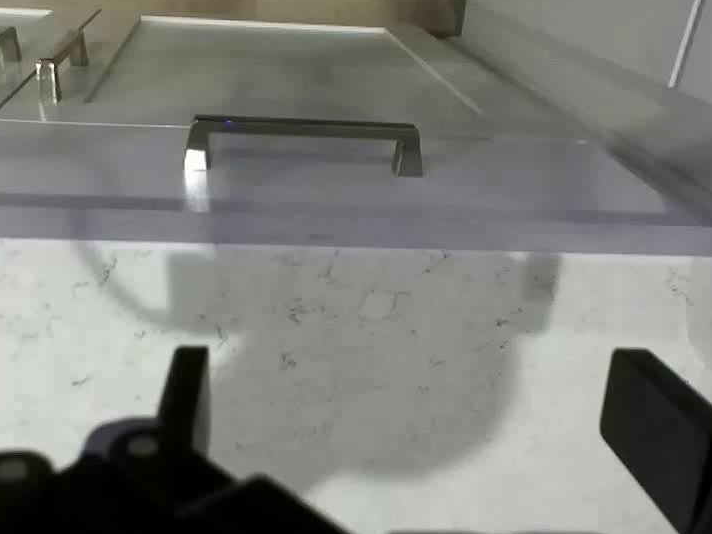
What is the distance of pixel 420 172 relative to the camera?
1.554 ft

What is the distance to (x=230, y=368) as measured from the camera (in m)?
0.338

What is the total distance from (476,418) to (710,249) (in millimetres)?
131

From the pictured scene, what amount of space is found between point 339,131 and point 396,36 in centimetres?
61.6

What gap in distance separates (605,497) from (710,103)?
27.9 centimetres

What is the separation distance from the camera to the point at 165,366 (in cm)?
33.3

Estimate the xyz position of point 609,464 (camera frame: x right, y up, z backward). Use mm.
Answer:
(131, -104, -399)

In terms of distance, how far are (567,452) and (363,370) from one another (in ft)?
0.400

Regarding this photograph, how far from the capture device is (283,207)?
1.306 feet

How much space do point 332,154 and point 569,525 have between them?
0.878 ft

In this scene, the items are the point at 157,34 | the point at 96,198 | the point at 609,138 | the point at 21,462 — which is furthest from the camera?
the point at 157,34

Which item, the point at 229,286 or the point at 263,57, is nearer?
the point at 229,286

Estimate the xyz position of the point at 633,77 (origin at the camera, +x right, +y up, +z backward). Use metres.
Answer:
(0.221, 0.152, -0.630)

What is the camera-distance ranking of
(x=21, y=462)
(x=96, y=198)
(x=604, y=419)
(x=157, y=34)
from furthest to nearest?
(x=157, y=34) → (x=96, y=198) → (x=604, y=419) → (x=21, y=462)

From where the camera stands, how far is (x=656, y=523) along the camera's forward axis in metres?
0.424

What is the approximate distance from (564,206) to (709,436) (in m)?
0.321

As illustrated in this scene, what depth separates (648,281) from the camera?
13.79 inches

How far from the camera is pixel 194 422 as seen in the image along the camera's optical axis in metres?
0.125

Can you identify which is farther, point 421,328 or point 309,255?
point 421,328

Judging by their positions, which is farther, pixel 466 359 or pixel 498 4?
pixel 498 4

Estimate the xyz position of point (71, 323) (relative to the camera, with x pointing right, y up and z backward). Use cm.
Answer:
(-12.8, -2.5, -31.6)

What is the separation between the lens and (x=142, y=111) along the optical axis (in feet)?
1.867

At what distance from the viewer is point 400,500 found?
1.280ft
